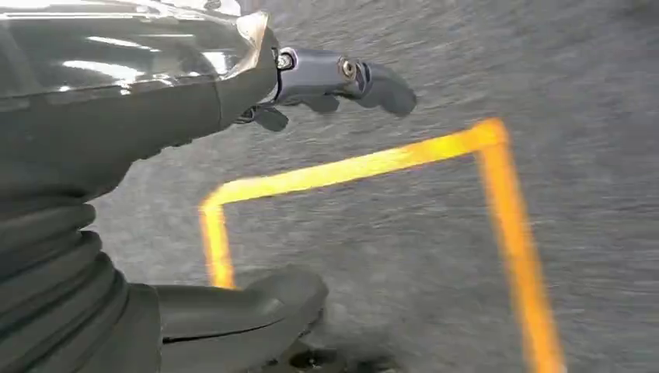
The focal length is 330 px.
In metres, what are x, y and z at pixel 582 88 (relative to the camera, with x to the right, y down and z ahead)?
(0.382, -0.155, 0.508)

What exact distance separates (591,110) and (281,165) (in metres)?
0.493

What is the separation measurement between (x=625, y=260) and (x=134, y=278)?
795 millimetres

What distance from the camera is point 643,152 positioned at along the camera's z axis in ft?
1.604

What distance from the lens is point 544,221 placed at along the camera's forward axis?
19.73 inches

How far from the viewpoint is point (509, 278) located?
0.502 metres

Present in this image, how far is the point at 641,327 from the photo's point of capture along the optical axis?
47.3 centimetres

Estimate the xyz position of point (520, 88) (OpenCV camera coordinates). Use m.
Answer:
(0.291, -0.157, 0.520)

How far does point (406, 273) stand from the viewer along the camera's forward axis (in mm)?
523

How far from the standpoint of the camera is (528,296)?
1.628 feet

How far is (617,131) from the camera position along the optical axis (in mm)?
496

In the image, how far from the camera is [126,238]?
0.597 meters

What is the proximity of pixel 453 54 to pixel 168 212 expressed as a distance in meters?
0.556

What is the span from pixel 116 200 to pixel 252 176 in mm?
267

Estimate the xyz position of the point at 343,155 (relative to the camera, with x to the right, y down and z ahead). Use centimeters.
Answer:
(1.4, -5.5, 55.1)

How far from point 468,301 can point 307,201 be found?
29.7 cm

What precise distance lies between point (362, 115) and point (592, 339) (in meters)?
0.481

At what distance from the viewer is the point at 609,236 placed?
48.7 cm
